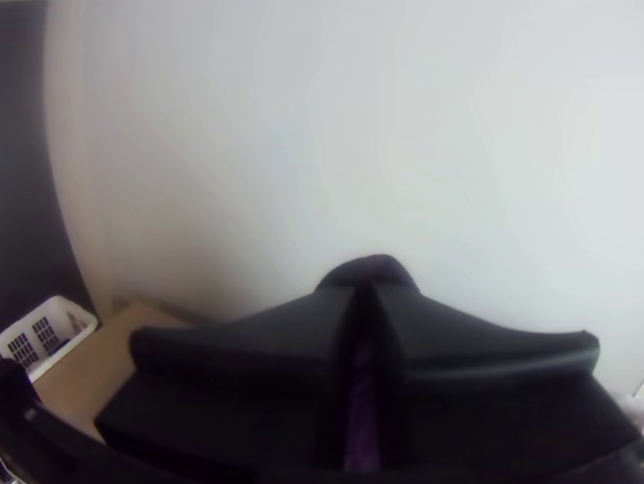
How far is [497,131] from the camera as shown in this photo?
1.510ft

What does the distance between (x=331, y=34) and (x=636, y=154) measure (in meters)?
0.606

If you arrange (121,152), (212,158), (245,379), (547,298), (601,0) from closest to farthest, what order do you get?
1. (245,379)
2. (601,0)
3. (547,298)
4. (212,158)
5. (121,152)

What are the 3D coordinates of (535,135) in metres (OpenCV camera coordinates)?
(0.350, -0.169, 0.436)

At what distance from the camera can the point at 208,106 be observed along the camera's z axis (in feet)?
2.166

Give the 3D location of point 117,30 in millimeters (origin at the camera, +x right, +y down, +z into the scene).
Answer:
(-658, -599, 692)

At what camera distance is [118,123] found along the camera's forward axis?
0.814m

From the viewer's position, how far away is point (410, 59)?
1.527 feet

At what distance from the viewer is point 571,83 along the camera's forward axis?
369 mm

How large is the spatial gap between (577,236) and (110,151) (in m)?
1.269

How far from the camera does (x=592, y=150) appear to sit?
1.307ft

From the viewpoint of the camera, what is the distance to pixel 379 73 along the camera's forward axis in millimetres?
496

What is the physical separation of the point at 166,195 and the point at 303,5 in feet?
1.974

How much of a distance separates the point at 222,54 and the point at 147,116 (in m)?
0.309

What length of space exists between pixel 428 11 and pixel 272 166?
42.2 cm

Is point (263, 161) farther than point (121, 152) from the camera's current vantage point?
No

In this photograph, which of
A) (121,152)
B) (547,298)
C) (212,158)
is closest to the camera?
(547,298)

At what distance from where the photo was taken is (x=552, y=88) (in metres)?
0.388

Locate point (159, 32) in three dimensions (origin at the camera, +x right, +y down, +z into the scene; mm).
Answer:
(-444, -509, 638)

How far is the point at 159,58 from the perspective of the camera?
2.187 feet

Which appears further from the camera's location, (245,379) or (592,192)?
(592,192)

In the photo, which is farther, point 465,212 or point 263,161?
point 263,161

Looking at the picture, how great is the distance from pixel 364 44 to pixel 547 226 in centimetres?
46.5
